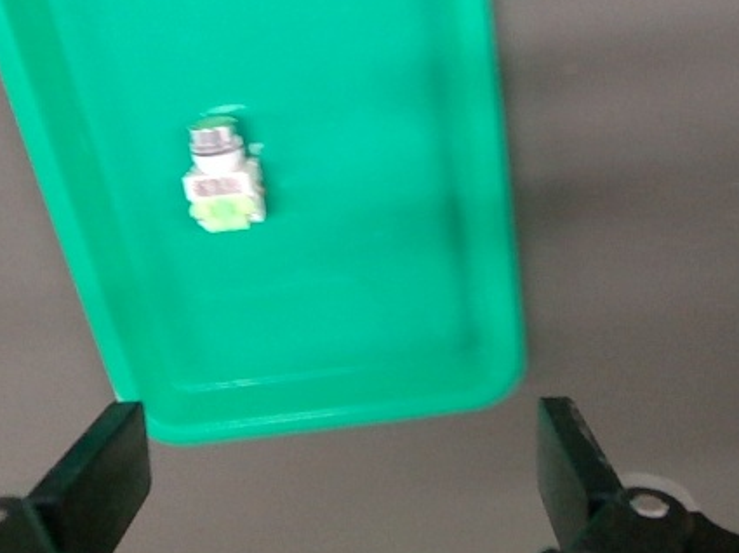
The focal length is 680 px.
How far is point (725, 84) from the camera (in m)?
0.391
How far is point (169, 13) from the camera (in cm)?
37.6
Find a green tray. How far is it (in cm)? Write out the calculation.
Position in the image: (310, 4)
Endpoints: (45, 199), (501, 120)
Size in the image = √((501 - 45)² + (199 - 120)²) = 463 px
Real size ≈ 26.3 cm
Distance = focal length × real size / size in the image = 680 × 26.3 / 463 = 38.6 cm
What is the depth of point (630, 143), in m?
0.403
